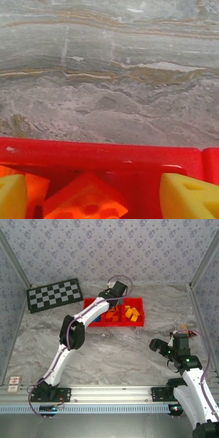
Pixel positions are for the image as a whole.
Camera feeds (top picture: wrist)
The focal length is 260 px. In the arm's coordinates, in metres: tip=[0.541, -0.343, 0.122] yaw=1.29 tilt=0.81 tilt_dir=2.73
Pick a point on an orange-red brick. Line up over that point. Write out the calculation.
Orange-red brick: pixel (85, 210)
Where the gripper would land: (86, 188)
Gap right in the picture: about 0.000 m
Gap up in the picture: about -0.008 m
Picture right, in the arm's axes = (cos(yaw), sin(yaw)) = (cos(1.29), sin(1.29)) = (0.277, 0.961)
Picture up, in the arm's axes = (-sin(yaw), cos(yaw)) = (-0.961, 0.277)
Move = gap right * picture right + gap up * picture up = 0.000 * (0.277, 0.961) + (-0.008) * (-0.961, 0.277) = (0.008, -0.002) m
Goal = tip + move = (0.541, -0.343) + (0.008, -0.002) = (0.549, -0.345) m
Length of the move = sqrt(0.008^2 + (-0.002)^2) = 0.008 m
Lined up to begin with (within 0.02 m)? 0.008 < 0.02, so yes
